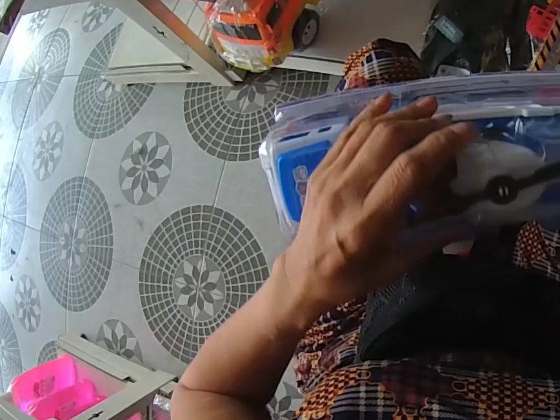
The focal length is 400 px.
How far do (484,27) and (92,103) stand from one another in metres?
1.069

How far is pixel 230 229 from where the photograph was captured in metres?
0.909

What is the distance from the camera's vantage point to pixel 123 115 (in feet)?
3.458

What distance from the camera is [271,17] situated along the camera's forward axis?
625 millimetres

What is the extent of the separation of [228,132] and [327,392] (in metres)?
0.774

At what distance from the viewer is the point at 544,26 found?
46.6 centimetres

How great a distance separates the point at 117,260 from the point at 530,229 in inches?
38.15

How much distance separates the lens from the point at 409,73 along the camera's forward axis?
1.285 ft

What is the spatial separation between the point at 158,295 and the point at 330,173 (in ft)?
2.769

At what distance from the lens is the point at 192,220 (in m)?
0.946

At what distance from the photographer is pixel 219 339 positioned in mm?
320

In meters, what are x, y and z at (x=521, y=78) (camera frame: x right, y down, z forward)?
(0.198, -0.126, 0.291)

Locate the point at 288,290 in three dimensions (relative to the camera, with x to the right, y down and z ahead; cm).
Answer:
(0.5, 5.2, 26.2)

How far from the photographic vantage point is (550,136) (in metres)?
0.222

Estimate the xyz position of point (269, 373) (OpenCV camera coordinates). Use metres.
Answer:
(-0.015, 0.133, 0.316)

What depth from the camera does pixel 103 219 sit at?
1.041 metres
